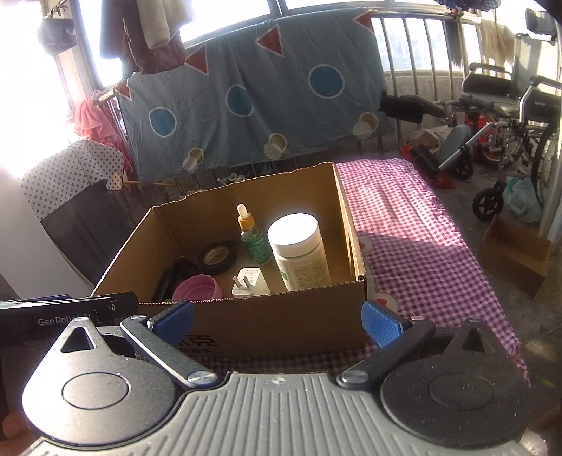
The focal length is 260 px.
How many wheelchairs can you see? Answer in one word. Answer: One
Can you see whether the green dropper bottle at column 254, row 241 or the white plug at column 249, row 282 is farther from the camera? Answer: green dropper bottle
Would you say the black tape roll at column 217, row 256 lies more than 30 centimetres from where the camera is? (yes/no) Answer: Yes.
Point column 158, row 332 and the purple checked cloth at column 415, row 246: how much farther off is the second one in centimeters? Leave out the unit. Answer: 23.7
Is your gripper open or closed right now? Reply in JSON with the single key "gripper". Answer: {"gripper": "open"}
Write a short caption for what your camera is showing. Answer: Cardboard box of small items on a balcony
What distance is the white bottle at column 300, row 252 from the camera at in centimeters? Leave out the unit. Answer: 23.4
